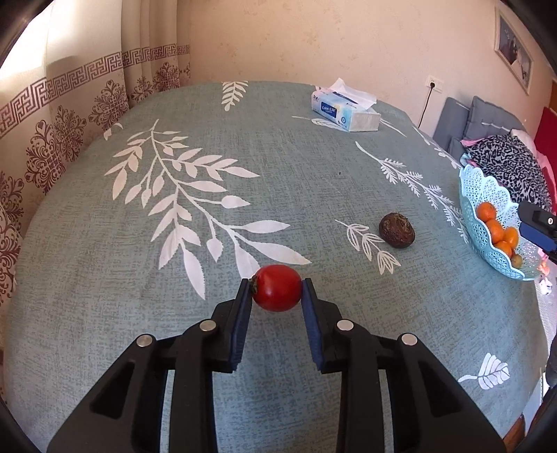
Q: From this vantage point, how far off is the surface at <429, 235>? Give it in cm.
A: Roughly 20.7 cm.
Q: Tell me the distance from the camera to the surface at <339, 233>. Give it in cm.
A: The surface at <339, 233> sits about 19.7 cm away.
Q: camera to the surface at <209, 257> distance pls
Give it in cm.
A: 16.8 cm from the camera.
Q: Please determine how far apart the surface at <209, 257> and the surface at <207, 201> are. Give it in cm.
A: About 6.7 cm.
